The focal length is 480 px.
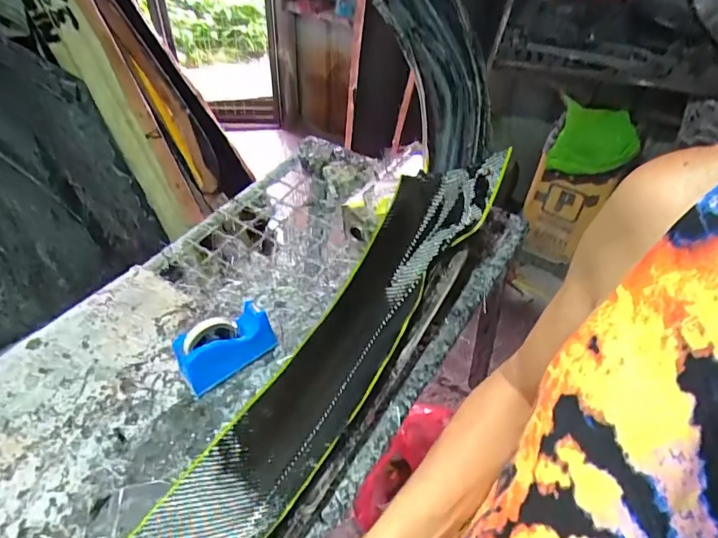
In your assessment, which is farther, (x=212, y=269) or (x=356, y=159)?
(x=356, y=159)

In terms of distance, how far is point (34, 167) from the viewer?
4.861 feet

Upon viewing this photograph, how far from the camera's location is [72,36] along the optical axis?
1.471m

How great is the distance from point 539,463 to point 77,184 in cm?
174.5

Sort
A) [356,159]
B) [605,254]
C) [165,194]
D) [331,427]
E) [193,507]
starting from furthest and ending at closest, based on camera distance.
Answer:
[165,194] > [356,159] > [331,427] > [193,507] > [605,254]

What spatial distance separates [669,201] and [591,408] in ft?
0.389

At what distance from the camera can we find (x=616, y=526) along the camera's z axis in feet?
0.758

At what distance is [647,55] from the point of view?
136.3 centimetres

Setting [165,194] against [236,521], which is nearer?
[236,521]

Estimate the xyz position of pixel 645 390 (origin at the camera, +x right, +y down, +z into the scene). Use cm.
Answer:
(13.8, 5.9, 23.1)

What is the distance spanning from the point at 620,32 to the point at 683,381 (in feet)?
5.092

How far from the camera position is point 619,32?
55.81 inches

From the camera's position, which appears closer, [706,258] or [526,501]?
[706,258]

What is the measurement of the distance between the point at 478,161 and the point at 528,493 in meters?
0.769

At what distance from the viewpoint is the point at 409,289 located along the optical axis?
0.857 meters

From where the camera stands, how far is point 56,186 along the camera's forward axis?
155.7 centimetres

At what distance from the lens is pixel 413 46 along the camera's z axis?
1035 mm

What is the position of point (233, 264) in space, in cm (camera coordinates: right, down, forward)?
(-26.9, -0.9, 102.6)

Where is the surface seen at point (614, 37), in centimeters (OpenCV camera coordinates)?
(75.2, -68.0, 141.0)

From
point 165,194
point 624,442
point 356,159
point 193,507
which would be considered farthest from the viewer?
point 165,194

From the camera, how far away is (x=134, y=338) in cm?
87.5

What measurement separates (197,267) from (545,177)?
4.544 feet

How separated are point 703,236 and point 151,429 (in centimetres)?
76.0
